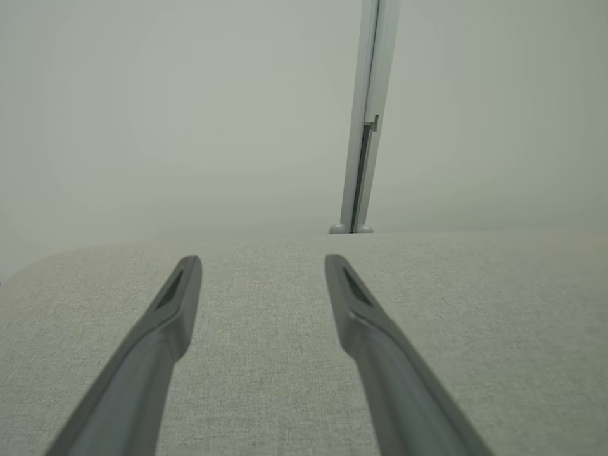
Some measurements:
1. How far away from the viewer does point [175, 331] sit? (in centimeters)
7.5 cm
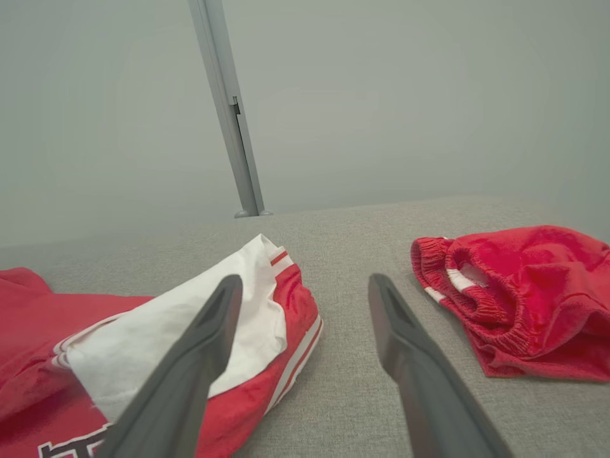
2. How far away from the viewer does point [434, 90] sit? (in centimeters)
64.7 cm
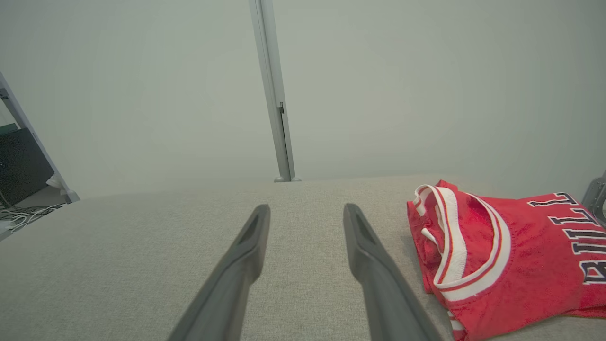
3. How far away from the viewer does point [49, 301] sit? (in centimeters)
29.3 cm
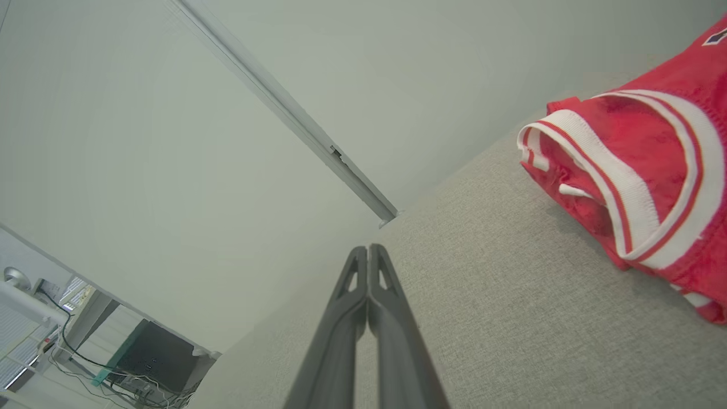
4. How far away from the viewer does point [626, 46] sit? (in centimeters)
59.8 cm
